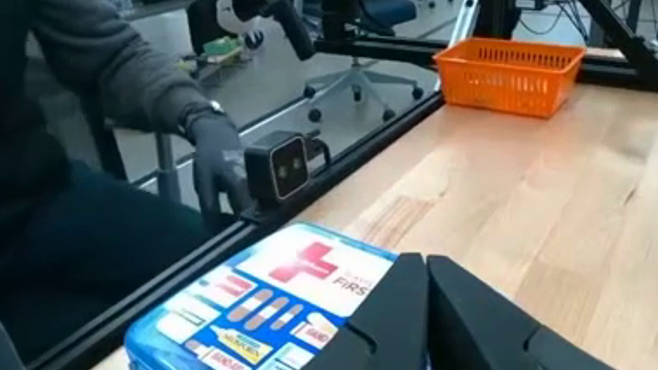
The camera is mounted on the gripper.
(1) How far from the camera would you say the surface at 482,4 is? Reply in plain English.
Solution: 73.7 cm, roughly.
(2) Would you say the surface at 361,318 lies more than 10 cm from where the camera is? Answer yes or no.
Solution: No.
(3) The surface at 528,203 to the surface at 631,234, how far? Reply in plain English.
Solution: About 8.1 cm apart.
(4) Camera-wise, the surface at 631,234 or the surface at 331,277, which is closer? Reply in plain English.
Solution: Going with the surface at 331,277.
